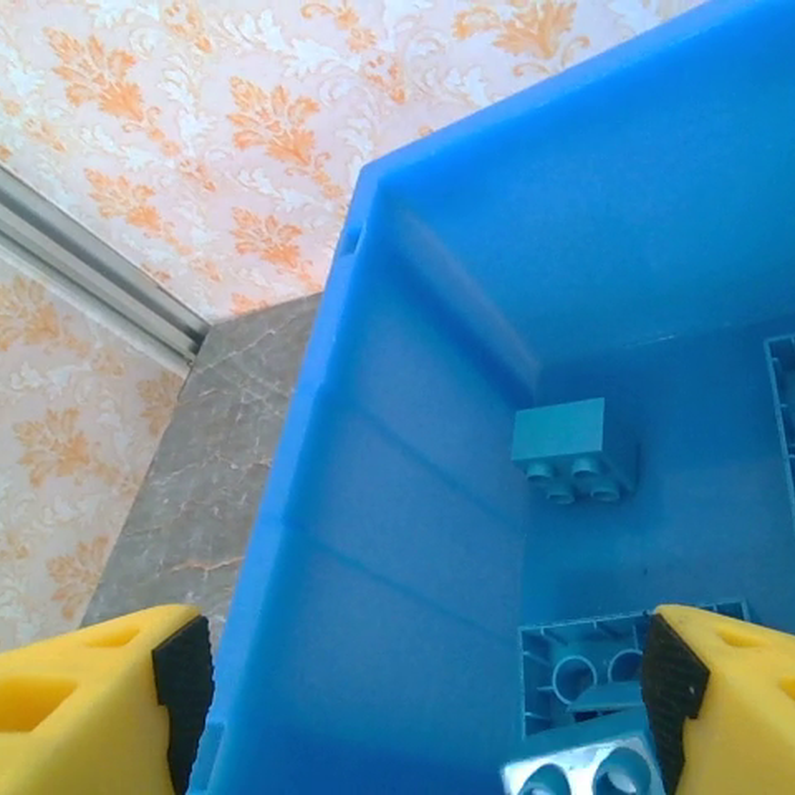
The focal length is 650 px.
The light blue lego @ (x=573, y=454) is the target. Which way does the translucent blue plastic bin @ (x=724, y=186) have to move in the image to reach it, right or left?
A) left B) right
A

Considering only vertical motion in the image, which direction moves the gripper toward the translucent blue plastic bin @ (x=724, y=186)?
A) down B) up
B

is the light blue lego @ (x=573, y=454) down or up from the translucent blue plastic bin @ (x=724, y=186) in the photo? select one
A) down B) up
A

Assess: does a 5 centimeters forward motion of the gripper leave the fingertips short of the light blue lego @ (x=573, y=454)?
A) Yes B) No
A

